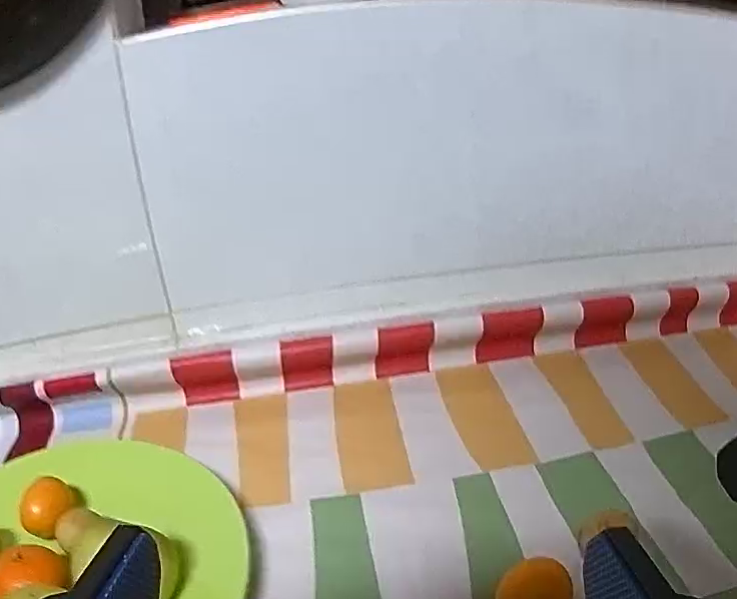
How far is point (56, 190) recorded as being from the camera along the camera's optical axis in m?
0.36

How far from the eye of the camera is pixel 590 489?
0.994 ft

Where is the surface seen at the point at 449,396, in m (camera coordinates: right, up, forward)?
(0.052, -0.062, 0.394)

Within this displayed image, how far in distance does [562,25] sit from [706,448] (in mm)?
278

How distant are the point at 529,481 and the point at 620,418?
0.280ft

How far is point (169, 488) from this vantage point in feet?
1.02

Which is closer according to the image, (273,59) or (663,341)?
(273,59)

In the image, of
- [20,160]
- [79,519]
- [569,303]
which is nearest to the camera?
[79,519]

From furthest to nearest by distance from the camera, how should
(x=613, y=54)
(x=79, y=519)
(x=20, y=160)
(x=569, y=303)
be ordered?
(x=569, y=303)
(x=613, y=54)
(x=20, y=160)
(x=79, y=519)

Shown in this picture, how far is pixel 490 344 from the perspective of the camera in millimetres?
422

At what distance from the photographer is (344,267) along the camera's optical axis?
1.347 ft

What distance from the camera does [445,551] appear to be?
0.28 meters

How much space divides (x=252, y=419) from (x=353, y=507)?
0.11 meters

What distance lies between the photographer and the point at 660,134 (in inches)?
15.64

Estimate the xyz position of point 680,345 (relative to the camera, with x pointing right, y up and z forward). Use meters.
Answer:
(0.237, -0.030, 0.424)

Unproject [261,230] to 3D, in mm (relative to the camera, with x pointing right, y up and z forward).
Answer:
(-68, 45, 391)

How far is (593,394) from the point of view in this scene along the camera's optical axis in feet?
1.25

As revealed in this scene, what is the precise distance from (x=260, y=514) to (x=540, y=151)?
0.939 ft

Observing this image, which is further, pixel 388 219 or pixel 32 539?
pixel 388 219

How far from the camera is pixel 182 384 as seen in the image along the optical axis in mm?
400

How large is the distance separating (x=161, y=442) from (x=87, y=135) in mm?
201

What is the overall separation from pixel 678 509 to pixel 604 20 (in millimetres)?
305

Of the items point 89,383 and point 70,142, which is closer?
point 70,142
